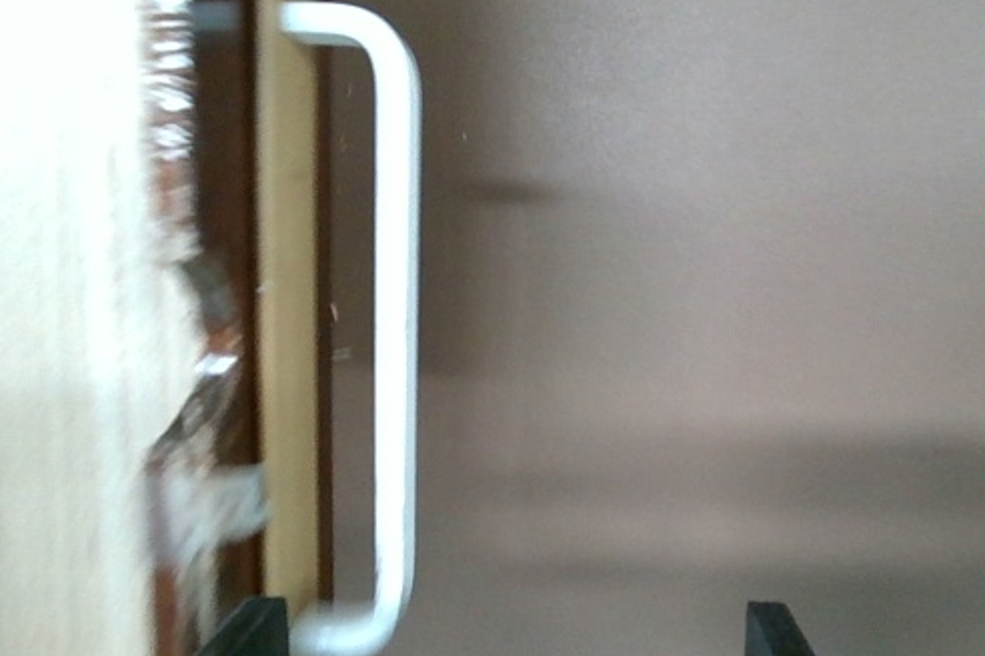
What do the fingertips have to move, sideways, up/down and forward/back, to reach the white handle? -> Left by 5.3 cm, down by 2.4 cm and forward by 3.9 cm.
